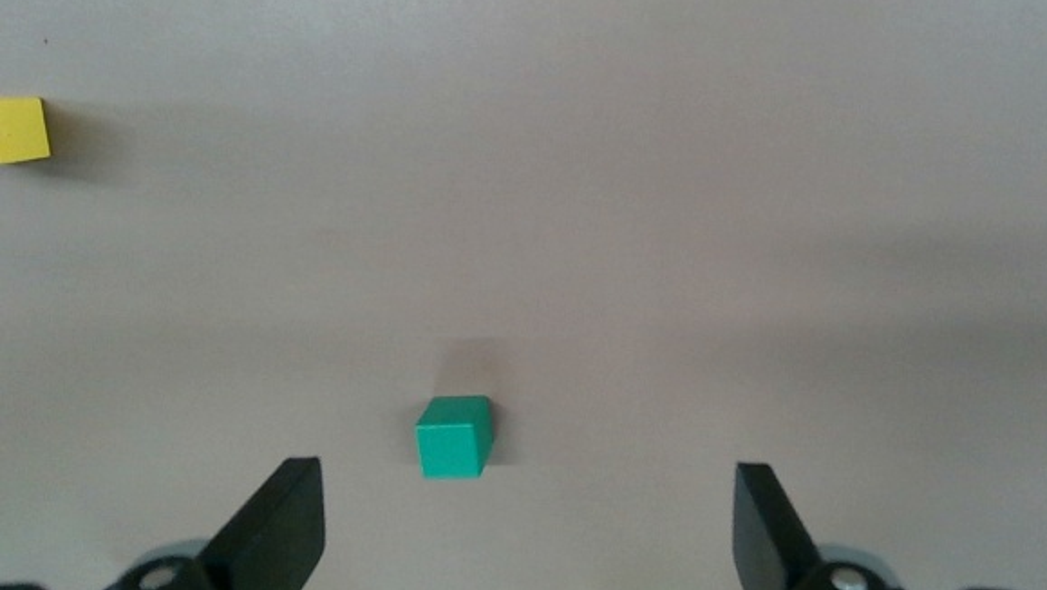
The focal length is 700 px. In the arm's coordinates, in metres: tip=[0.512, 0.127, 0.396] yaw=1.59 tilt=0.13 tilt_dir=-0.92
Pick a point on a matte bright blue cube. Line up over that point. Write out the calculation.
Matte bright blue cube: at (456, 433)
Where the gripper would land: (616, 202)
Error right in the picture ~ -0.126 m
Error up in the picture ~ -0.180 m
Picture right, in the arm's axes = (cos(yaw), sin(yaw)) = (cos(1.59), sin(1.59)) = (-0.019, 1.000)
Picture up, in the arm's axes = (-sin(yaw), cos(yaw)) = (-1.000, -0.019)
Move = error right * picture right + error up * picture up = -0.126 * (-0.019, 1.000) + (-0.180) * (-1.000, -0.019) = (0.182, -0.123) m
Target = tip + move = (0.512, 0.127) + (0.182, -0.123) = (0.694, 0.004) m
Length of the move = sqrt(0.182**2 + (-0.123)**2) = 0.220 m
Lined up before the move (within 0.02 m)? 0.220 >= 0.02, so no
